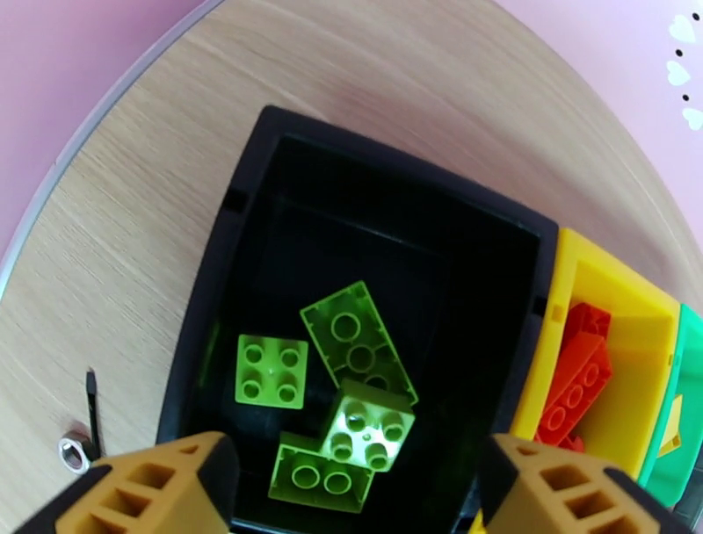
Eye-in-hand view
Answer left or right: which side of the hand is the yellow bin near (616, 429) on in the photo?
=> Right
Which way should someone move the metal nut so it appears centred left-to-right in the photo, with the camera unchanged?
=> Right
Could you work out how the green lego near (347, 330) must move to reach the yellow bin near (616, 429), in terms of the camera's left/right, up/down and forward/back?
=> 0.162 metres right; 0.068 metres down; 0.004 metres back
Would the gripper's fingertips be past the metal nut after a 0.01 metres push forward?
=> No
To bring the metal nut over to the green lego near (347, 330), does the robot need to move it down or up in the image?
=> Up
